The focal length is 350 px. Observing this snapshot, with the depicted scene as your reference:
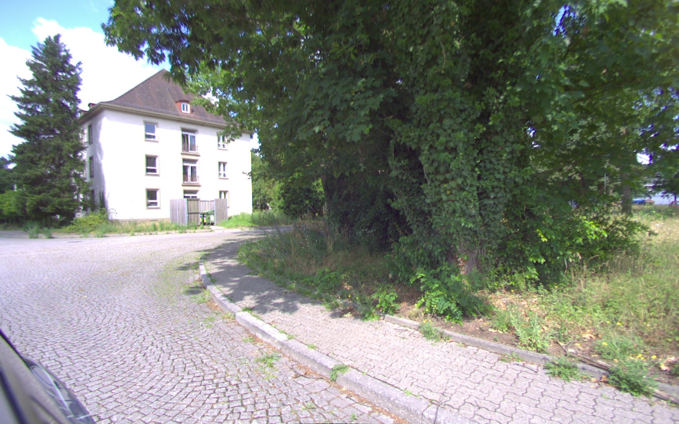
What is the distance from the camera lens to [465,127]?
4.47 m

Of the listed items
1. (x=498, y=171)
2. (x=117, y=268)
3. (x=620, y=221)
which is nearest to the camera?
(x=498, y=171)

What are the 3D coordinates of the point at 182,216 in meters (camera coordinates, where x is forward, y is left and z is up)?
(31.17, 13.41, -0.44)

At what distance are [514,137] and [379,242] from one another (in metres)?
5.42

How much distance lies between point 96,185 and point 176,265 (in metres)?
33.5

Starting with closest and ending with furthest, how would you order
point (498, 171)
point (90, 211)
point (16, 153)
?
point (498, 171) → point (16, 153) → point (90, 211)

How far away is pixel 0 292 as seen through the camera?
711 cm

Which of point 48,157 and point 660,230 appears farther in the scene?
point 48,157

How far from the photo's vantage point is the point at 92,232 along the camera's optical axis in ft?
98.6

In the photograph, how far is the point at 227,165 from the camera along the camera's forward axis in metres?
44.5

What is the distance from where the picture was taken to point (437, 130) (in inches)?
179

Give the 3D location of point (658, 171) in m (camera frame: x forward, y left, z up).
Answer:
(5.26, -4.84, 0.57)

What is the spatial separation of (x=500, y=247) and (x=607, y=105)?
11.5ft

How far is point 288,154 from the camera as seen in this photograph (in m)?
8.57

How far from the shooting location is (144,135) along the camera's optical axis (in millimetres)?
37336

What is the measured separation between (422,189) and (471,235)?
1107 mm

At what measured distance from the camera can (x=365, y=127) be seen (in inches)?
169

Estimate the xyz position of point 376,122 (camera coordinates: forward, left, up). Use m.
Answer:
(4.57, -0.54, 1.12)

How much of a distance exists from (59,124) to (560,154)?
3874 centimetres

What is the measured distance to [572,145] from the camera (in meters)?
6.46

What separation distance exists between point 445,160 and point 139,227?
31729mm

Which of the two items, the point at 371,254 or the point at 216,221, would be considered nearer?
the point at 371,254

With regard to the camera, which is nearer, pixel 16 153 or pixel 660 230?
pixel 660 230
